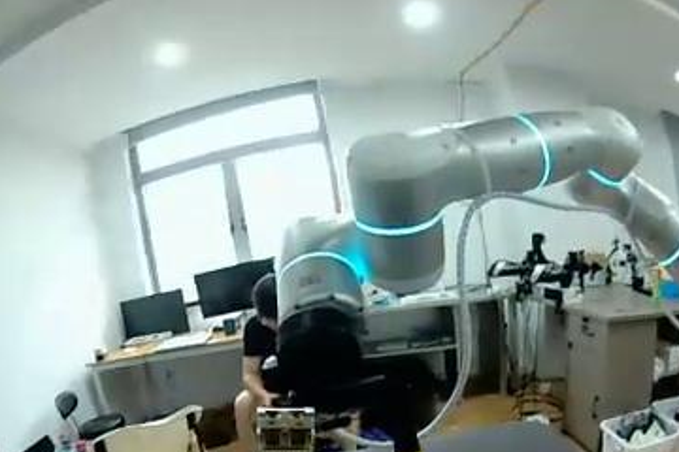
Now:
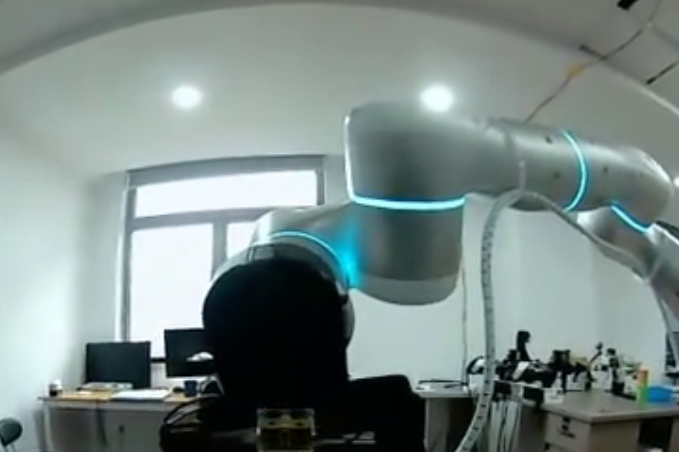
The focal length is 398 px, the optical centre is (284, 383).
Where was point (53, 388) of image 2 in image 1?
[99, 353]
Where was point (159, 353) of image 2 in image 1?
[192, 297]
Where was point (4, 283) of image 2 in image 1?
[30, 268]
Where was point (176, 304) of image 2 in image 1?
[198, 246]
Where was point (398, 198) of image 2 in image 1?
[390, 226]
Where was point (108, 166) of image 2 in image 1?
[104, 133]
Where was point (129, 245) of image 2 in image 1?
[141, 200]
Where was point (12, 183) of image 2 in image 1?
[14, 175]
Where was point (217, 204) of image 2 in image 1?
[220, 144]
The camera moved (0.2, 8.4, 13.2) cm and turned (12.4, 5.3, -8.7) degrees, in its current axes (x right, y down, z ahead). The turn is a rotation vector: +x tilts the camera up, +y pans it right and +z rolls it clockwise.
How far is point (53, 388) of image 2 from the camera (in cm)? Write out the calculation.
Match in image 1: (99, 353)
Lens distortion: too large to triangulate
Depth by eye ≈ 246.6 cm
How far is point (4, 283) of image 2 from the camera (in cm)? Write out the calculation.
Match in image 1: (30, 268)
Lens distortion: too large to triangulate
Depth by eye ≈ 204.1 cm
